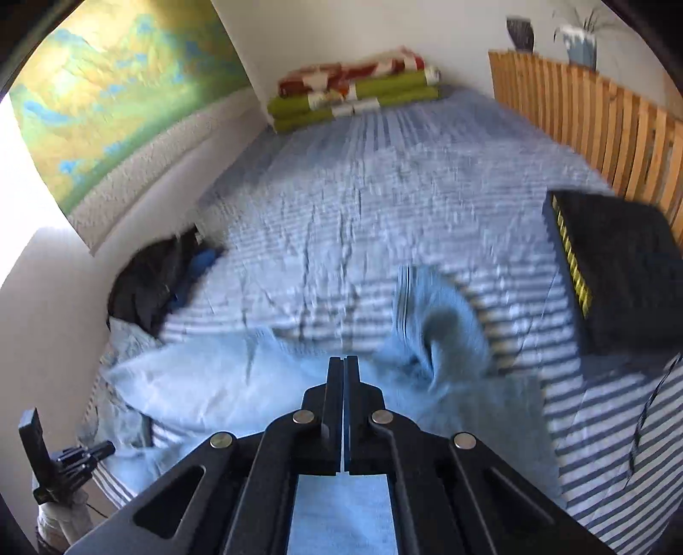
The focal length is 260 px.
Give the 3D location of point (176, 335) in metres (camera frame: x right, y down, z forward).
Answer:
(-0.340, 0.081, 0.459)

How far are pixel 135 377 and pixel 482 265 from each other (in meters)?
0.622

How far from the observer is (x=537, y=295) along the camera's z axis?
10.90 inches

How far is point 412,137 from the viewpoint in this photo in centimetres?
69.6

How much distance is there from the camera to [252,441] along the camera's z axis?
63mm

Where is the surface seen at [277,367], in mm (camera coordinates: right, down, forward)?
(-88, 98, 342)

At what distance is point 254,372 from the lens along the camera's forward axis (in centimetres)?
34.9

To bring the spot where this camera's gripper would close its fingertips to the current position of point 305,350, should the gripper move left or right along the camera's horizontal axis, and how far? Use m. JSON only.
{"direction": "left", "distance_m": 0.047}

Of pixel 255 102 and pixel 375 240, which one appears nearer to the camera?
pixel 375 240

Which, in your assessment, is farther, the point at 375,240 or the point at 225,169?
the point at 225,169

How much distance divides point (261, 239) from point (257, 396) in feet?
1.131

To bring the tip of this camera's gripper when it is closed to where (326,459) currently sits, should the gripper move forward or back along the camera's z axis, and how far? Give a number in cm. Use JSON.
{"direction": "back", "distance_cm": 7.0}

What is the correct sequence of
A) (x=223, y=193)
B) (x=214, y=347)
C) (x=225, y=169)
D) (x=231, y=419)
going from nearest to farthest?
(x=231, y=419)
(x=214, y=347)
(x=223, y=193)
(x=225, y=169)

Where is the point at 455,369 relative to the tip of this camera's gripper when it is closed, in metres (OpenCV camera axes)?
(0.112, 0.038, 0.113)

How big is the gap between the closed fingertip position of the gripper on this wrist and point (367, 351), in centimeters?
19.2

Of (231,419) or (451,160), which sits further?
(451,160)

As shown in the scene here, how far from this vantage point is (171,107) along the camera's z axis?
2.382 ft

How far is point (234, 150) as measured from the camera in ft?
3.924

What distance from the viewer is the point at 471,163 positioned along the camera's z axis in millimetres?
497

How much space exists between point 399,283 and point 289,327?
0.167m

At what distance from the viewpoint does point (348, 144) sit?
794 mm

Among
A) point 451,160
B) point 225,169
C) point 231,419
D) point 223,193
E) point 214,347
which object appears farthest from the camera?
point 225,169

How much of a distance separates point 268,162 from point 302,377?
922mm

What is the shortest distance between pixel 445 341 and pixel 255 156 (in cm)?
120.8

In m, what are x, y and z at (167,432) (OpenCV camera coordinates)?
(-0.293, 0.229, 0.326)

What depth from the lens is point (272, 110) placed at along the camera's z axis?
1093 millimetres

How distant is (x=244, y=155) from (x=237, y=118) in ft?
0.981
